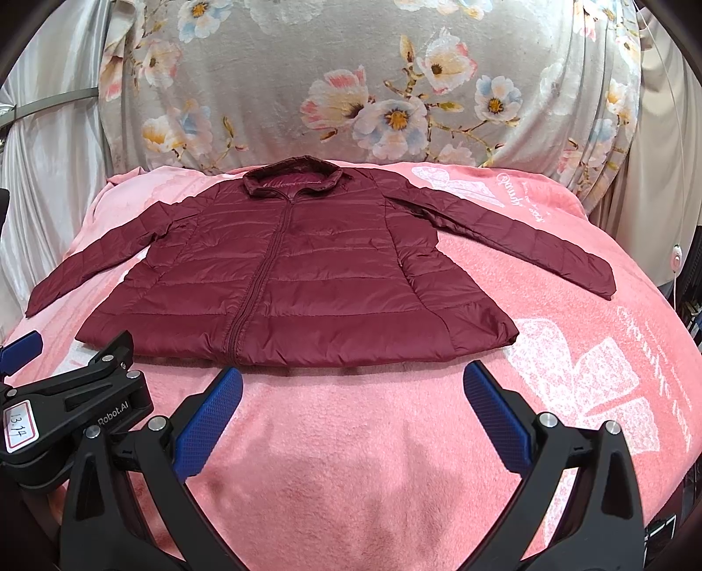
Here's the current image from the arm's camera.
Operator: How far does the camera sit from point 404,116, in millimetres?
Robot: 633
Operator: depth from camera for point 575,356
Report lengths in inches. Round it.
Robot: 9
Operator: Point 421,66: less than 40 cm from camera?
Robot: no
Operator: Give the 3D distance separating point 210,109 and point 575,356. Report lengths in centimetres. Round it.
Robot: 95
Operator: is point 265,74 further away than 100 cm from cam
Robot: no
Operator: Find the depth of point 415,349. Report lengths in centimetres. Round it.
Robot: 23
